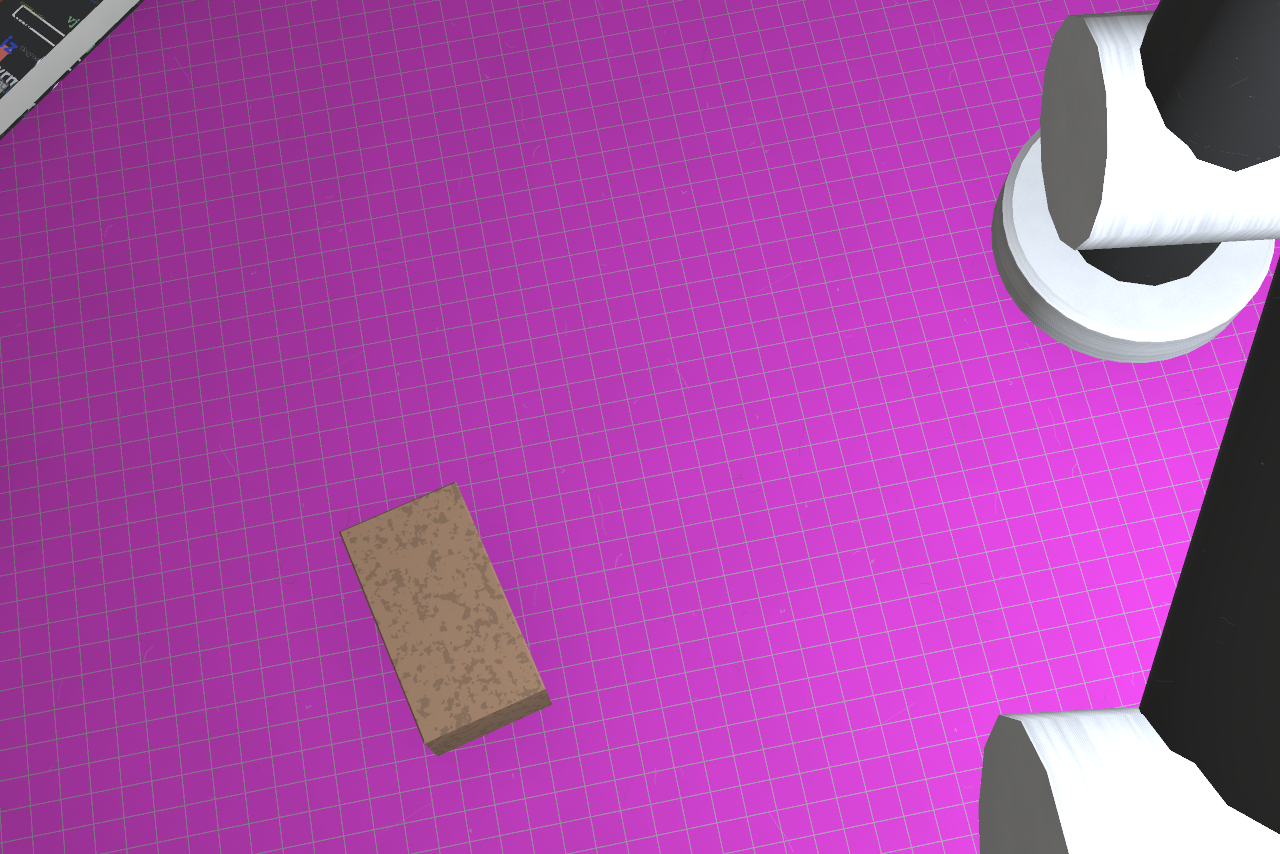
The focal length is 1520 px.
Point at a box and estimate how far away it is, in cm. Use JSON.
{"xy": [444, 620], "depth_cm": 66.5}
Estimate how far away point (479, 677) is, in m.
0.656
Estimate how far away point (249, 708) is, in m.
0.698
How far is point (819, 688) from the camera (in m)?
0.697
